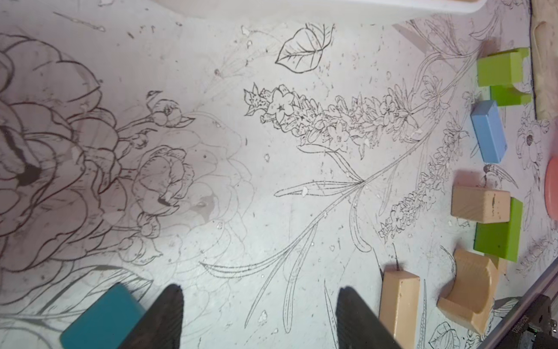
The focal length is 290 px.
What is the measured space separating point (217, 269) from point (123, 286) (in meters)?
0.047

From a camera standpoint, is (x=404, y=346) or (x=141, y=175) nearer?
(x=141, y=175)

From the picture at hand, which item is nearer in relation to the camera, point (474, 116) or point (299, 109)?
point (299, 109)

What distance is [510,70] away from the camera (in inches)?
11.99

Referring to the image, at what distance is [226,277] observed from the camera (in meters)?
0.167

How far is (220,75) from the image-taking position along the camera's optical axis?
152 millimetres

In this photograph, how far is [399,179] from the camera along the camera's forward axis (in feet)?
0.837

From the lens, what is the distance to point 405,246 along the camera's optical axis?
0.266 m

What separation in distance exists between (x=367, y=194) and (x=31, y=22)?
222mm

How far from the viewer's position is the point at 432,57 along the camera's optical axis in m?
0.274

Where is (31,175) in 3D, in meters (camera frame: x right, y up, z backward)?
(-0.099, 0.000, -0.111)

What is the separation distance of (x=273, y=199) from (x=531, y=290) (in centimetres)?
48.7

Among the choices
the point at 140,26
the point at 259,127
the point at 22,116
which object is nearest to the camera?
the point at 22,116

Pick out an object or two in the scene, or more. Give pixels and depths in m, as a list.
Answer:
- teal block (100, 328): 0.125 m

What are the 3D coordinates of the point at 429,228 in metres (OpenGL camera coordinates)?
(0.141, -0.046, -0.288)

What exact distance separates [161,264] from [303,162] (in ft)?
0.329

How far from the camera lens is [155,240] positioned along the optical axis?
14.2 cm

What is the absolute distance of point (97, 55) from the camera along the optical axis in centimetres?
11.8
